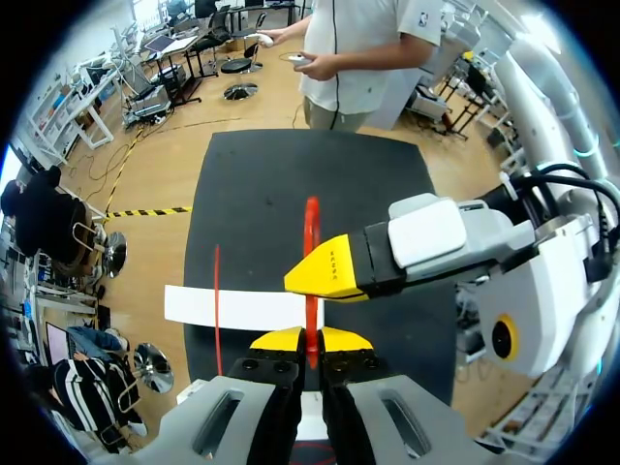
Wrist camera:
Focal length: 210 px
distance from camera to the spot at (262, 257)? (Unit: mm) Approximately 433 mm.
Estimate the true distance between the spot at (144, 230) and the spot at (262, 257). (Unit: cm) About 135.9 cm.
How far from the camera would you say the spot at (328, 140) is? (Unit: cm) Close to 55.5 cm.
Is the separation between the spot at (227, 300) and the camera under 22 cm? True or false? false
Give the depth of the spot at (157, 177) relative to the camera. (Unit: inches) Somewhere near 50.2 in.
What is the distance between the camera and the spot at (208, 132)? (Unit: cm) The spot at (208, 132) sits about 145.9 cm away.
